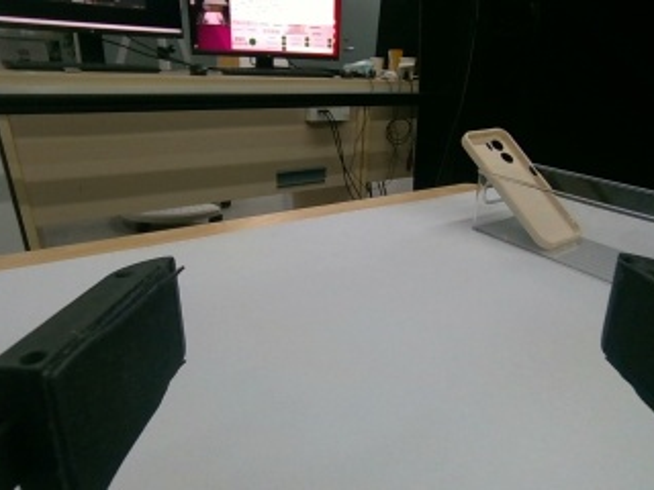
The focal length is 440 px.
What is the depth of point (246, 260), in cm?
42.8
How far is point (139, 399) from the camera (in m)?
0.074
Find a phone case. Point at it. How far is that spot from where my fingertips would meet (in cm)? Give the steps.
Where the fingertips would meet: at (386, 270), depth: about 11.2 cm
Phone case: at (522, 186), depth: about 49.1 cm
Forward = object depth - fingertip depth = 49.1 - 11.2 = 37.9 cm
Right of the fingertips: about 18.7 cm
Down from the fingertips: about -7.0 cm
Distance = sqrt(forward^2 + right^2 + down^2) = sqrt(37.9^2 + 18.7^2 + (-7.0)^2) = 42.8 cm
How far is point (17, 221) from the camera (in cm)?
124.5
